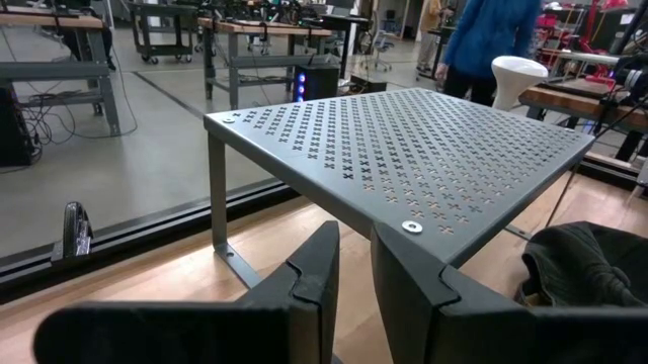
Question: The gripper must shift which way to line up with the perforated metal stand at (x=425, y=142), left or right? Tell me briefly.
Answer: Right, judging by the image.

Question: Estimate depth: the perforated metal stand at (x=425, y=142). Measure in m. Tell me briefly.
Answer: It's 0.245 m away.

